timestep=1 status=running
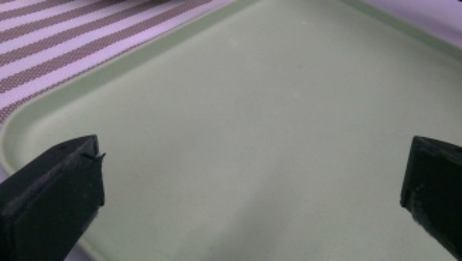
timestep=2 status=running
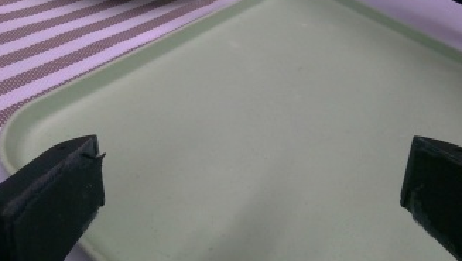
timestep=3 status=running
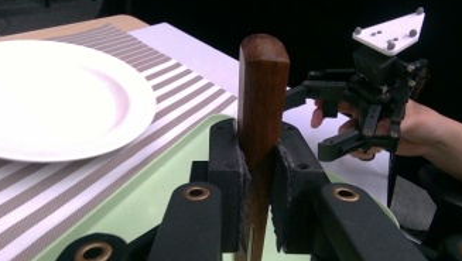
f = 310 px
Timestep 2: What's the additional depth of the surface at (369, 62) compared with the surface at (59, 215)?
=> 9.2 inches
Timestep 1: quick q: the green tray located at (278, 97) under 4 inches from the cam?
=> No
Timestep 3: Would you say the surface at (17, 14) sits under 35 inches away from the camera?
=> No
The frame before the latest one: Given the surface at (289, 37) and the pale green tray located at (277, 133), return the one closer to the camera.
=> The pale green tray located at (277, 133)
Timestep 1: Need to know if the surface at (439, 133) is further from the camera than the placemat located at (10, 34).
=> Yes
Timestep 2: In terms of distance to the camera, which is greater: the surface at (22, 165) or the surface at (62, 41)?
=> The surface at (62, 41)
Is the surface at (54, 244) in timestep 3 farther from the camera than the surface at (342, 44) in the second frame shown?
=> No
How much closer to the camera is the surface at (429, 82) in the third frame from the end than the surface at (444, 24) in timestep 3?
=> 21.3 inches
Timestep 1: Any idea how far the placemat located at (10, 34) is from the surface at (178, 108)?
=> 5.4 inches
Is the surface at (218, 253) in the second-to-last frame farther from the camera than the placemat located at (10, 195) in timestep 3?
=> No
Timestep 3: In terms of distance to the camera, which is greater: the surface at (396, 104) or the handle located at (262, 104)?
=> The surface at (396, 104)
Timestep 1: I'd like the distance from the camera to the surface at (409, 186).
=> 3.5 inches
